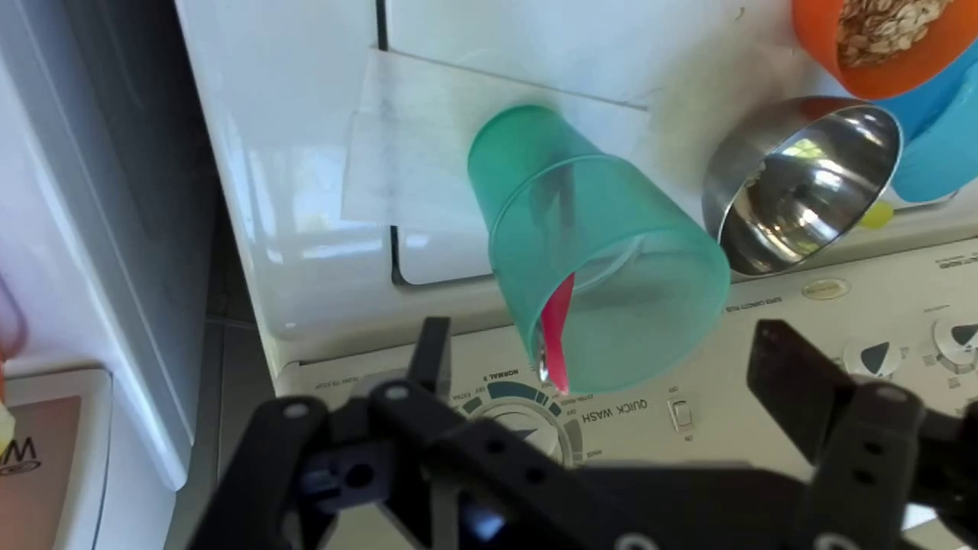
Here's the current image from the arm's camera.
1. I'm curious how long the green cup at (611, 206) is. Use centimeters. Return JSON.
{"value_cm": 15.2}
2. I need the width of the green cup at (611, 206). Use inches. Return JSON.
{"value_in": 3.2}
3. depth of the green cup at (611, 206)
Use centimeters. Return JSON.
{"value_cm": 21.2}
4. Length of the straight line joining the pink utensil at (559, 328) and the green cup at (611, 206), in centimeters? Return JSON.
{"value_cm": 5.1}
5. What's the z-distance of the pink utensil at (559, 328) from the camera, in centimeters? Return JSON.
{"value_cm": 21.7}
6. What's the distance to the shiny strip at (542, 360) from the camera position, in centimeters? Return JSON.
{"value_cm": 20.6}
